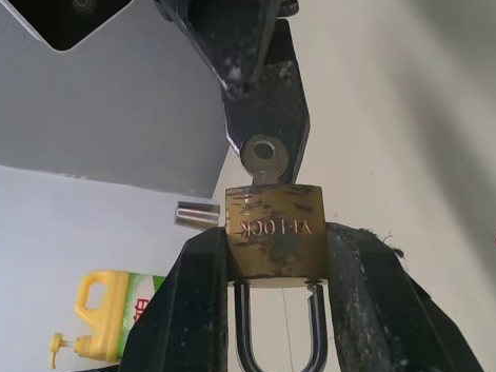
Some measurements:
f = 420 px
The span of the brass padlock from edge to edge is 2.3 centimeters.
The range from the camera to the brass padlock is 9.7 centimeters.
